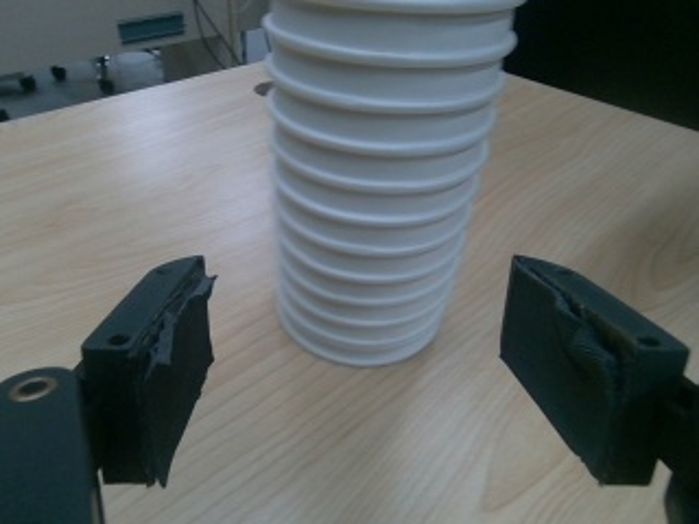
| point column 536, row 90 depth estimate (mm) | 527 |
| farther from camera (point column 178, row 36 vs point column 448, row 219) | point column 178, row 36 |
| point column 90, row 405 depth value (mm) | 65 |
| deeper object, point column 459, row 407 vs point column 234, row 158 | point column 234, row 158 |
